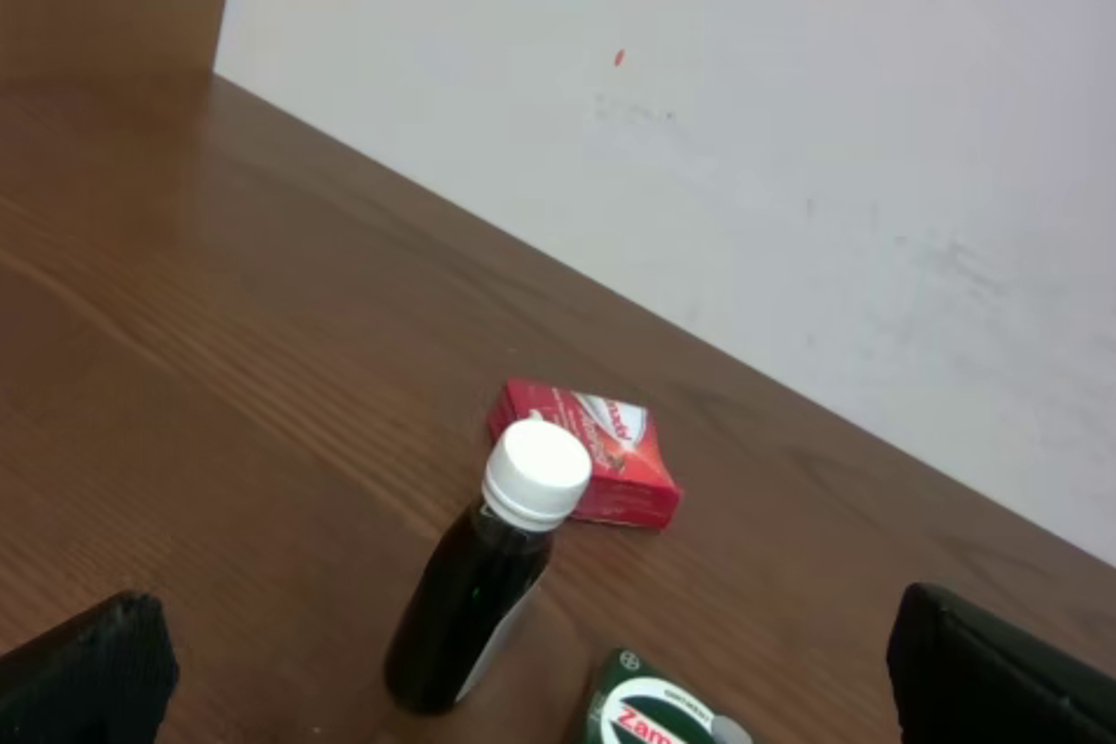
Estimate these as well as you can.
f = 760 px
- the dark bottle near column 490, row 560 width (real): 3 centimetres
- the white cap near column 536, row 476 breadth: 3 centimetres
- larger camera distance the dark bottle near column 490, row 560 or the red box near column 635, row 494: the red box
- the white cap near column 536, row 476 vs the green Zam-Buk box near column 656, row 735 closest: the white cap
